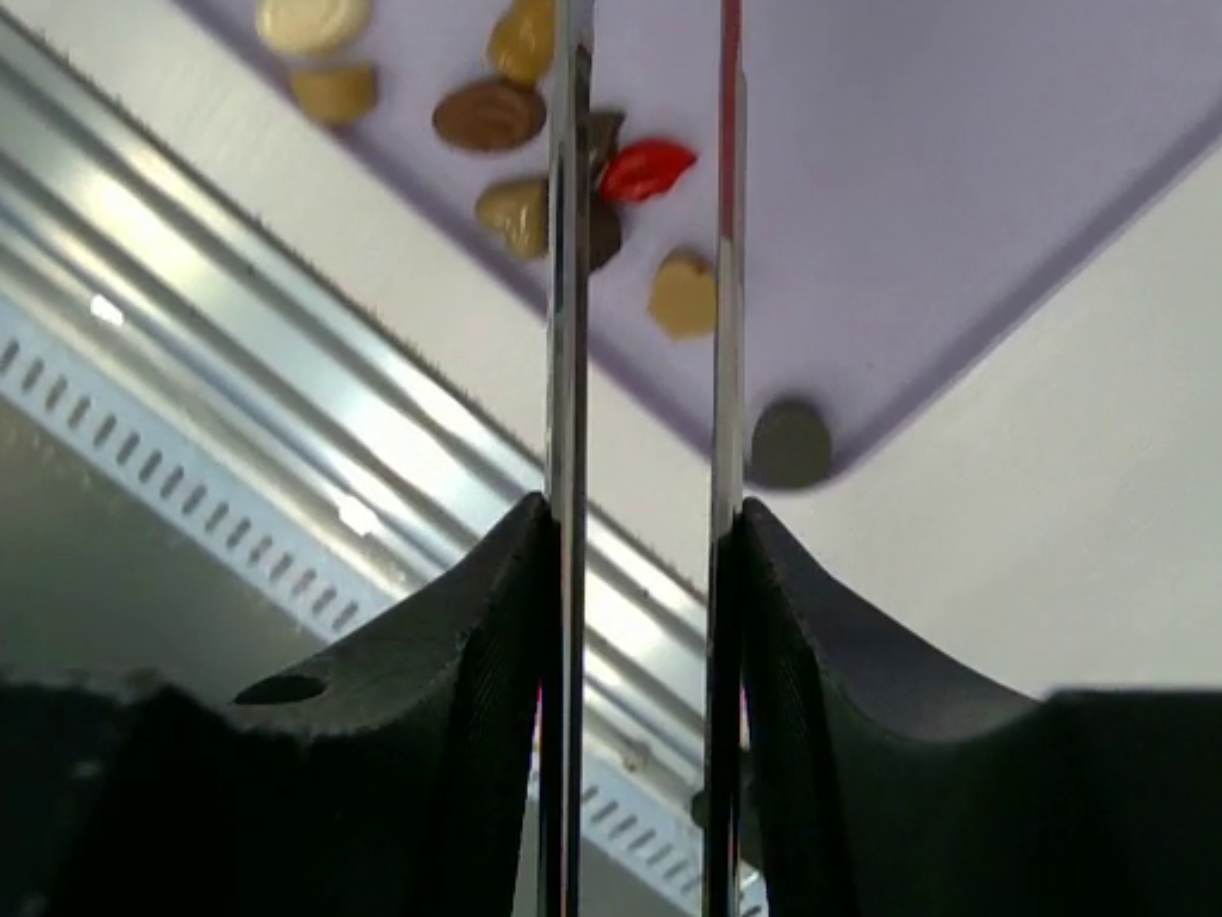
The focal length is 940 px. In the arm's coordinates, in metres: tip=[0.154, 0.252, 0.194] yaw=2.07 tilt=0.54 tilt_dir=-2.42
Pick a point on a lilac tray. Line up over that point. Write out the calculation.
Lilac tray: at (1003, 29)
Where the gripper would land: (716, 285)
Gap right in the picture ~ 0.083 m
Gap up in the picture ~ 0.079 m
Picture right, in the arm's axes = (cos(yaw), sin(yaw)) = (cos(2.07), sin(2.07)) = (-0.479, 0.878)
Picture up, in the arm's axes = (-sin(yaw), cos(yaw)) = (-0.878, -0.479)
Move = gap right * picture right + gap up * picture up = 0.083 * (-0.479, 0.878) + 0.079 * (-0.878, -0.479) = (-0.109, 0.035) m
Goal = tip + move = (0.154, 0.252) + (-0.109, 0.035) = (0.045, 0.287) m
Distance to move = sqrt((-0.109)**2 + 0.035**2) = 0.114 m
Lined up to begin with (within 0.02 m)? 0.114 >= 0.02, so no
